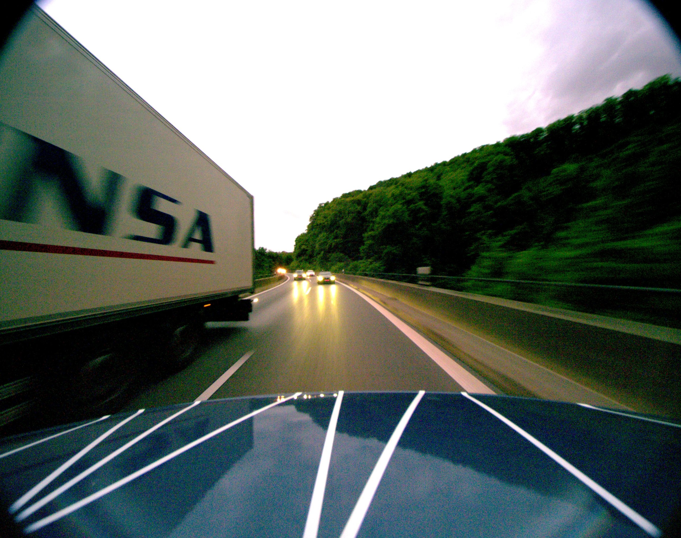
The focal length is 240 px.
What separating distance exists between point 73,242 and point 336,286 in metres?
21.2

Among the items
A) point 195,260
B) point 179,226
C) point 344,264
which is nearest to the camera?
point 179,226

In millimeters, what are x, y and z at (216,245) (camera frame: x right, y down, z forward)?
(-2609, -536, 4962)

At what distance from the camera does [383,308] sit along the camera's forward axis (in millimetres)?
9455

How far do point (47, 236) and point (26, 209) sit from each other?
243 millimetres

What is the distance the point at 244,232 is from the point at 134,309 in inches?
153

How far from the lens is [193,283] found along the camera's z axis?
418 cm

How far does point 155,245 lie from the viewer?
131 inches

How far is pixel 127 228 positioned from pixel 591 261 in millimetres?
14445

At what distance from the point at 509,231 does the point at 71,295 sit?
270ft

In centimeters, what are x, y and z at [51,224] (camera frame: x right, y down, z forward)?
(-259, -42, 213)

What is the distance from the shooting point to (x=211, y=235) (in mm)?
4839

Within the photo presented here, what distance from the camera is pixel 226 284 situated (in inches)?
213

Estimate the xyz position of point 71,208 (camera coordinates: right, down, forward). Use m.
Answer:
(-2.60, -0.61, 2.30)

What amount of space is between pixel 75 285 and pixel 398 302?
29.8 feet

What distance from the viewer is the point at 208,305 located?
185 inches

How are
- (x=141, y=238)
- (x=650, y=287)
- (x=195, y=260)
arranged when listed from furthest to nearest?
1. (x=650, y=287)
2. (x=195, y=260)
3. (x=141, y=238)

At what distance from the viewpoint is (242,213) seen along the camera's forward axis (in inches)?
257

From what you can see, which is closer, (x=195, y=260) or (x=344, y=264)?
(x=195, y=260)

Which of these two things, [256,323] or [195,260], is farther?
[256,323]

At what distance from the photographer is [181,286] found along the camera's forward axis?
3886 mm

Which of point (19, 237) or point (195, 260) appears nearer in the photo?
point (19, 237)

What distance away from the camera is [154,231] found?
3.32 meters
